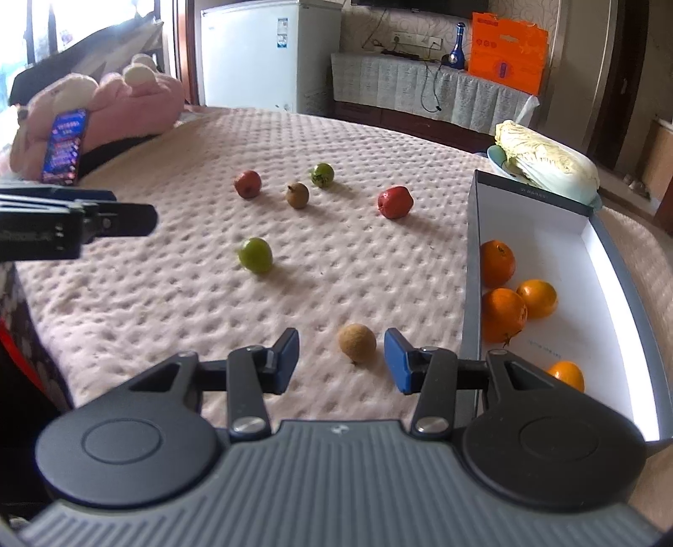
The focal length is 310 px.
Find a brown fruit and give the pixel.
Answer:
(358, 341)

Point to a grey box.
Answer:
[471,261]

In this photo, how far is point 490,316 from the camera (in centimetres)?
18.5

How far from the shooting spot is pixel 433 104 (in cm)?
156.1

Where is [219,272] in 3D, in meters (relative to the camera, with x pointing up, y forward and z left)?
(-0.011, 0.251, 0.103)

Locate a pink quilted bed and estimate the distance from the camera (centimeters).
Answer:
[168,294], 22.7 centimeters

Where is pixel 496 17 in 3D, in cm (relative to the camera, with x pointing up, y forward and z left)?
(122.2, 107.0, -78.7)

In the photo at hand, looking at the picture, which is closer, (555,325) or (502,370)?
(502,370)

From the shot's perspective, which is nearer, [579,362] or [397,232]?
[579,362]

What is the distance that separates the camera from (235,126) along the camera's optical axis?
53.8 cm

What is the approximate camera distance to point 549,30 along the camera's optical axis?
1.214 m

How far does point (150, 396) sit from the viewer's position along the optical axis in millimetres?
58

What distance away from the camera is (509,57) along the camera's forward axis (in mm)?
1191

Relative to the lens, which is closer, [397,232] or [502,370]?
[502,370]

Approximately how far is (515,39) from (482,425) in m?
1.773

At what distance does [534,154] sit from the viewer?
380 millimetres

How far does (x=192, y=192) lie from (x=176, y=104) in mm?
288

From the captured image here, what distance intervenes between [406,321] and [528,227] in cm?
21.7

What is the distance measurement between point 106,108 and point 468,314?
63.0cm

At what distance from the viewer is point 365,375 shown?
7.37 inches
